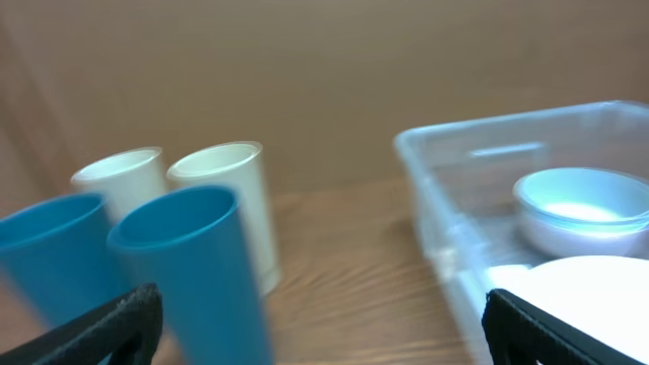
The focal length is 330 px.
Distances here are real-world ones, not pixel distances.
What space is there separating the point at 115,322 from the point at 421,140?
1.268 ft

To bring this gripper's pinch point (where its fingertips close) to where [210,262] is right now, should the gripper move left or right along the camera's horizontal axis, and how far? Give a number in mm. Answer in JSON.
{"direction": "left", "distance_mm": 75}

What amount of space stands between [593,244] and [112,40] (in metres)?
0.71

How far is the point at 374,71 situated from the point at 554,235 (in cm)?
36.5

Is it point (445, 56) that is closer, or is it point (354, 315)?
point (354, 315)

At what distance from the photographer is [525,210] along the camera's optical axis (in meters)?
0.37

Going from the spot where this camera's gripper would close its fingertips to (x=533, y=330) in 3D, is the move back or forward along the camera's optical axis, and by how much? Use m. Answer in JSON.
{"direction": "back", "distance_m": 0.022}

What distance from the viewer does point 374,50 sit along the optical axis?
547mm

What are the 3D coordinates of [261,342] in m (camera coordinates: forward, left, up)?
(0.276, 0.054, -0.133)

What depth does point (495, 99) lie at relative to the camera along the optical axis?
0.59 meters

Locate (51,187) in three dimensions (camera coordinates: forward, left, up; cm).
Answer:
(63.2, 53.2, -0.6)

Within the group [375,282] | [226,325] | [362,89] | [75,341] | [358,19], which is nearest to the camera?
[75,341]

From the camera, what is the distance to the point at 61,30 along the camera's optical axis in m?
0.52

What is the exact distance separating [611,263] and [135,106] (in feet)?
2.25

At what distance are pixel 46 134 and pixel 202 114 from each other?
290 mm

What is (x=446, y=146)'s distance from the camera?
1.351 feet

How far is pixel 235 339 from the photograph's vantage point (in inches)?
9.80

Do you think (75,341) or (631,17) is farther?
(631,17)

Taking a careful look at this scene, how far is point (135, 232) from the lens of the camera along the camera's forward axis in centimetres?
25.0

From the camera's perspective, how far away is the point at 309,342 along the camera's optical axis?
0.32m

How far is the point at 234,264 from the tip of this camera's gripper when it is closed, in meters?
0.15

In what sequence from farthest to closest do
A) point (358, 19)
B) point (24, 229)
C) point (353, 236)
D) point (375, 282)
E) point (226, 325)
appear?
point (358, 19) → point (353, 236) → point (375, 282) → point (24, 229) → point (226, 325)

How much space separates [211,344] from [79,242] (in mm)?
131

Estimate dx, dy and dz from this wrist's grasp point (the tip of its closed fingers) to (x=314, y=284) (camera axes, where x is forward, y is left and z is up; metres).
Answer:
(0.296, 0.012, -0.086)

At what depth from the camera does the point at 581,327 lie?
264mm

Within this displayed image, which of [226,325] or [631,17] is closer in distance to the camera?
[226,325]

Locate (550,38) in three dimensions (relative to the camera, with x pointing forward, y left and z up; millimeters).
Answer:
(548, -378, 245)
